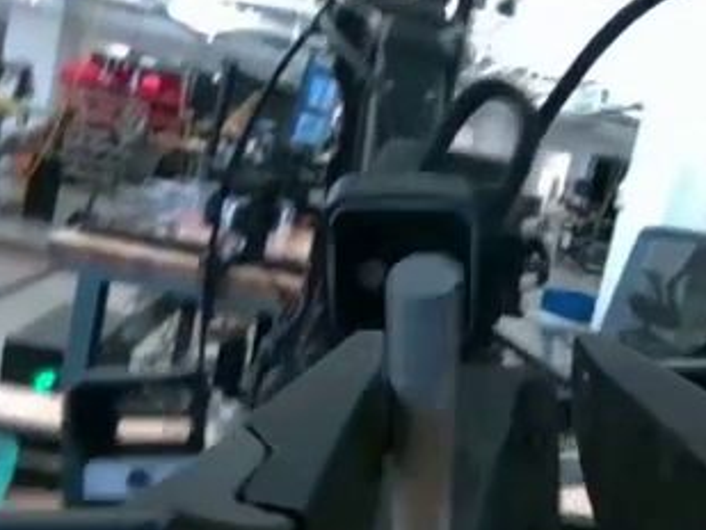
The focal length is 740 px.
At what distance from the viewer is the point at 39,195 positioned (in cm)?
507.5

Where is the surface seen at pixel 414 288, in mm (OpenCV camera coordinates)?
(8, 3, 90)

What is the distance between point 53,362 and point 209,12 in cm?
350.5

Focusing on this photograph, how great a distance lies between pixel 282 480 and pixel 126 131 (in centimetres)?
523.5

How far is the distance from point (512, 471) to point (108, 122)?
517.6 centimetres

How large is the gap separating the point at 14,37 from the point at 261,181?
408.3 cm

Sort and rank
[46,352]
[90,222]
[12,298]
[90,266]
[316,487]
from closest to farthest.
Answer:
[316,487] < [90,266] < [90,222] < [46,352] < [12,298]

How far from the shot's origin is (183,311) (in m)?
2.559

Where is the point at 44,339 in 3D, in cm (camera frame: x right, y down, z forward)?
(-78.9, 18.9, 199.1)

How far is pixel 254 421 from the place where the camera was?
7.7cm

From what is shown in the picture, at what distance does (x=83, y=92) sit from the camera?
16.331 feet

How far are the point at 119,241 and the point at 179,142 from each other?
348.4 cm

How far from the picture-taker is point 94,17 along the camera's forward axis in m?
4.912

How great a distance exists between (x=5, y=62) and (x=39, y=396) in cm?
488.6

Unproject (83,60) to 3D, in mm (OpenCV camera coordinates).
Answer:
(-1746, -1338, 4955)

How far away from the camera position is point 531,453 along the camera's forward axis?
19.0cm

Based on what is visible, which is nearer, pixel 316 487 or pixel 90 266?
pixel 316 487

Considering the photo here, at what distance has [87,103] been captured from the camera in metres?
4.985

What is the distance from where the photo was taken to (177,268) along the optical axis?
5.191ft

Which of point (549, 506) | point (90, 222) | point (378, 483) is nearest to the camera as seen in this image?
point (378, 483)

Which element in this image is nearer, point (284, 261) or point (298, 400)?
point (298, 400)

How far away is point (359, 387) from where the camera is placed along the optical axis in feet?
0.279

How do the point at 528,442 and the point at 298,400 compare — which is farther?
the point at 528,442
